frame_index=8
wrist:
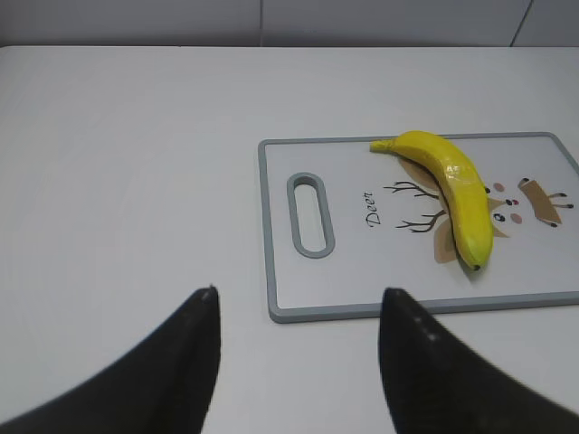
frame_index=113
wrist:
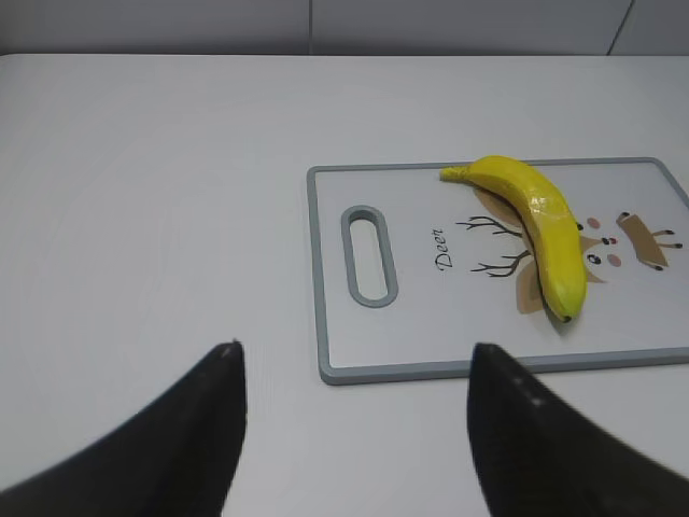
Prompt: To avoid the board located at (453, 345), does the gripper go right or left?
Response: left

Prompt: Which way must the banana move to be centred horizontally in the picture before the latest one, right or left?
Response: left

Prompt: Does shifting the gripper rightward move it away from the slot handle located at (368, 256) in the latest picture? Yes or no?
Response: No.

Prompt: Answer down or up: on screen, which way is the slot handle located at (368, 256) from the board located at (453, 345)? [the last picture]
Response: up

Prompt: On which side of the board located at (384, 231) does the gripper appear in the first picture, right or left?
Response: left

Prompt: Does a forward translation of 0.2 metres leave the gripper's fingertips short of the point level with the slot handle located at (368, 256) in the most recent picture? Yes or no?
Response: Yes.

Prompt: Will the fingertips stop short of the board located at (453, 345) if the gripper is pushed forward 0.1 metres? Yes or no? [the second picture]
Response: Yes.

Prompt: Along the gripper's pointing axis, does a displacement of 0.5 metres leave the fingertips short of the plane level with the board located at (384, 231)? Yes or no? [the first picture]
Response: No.

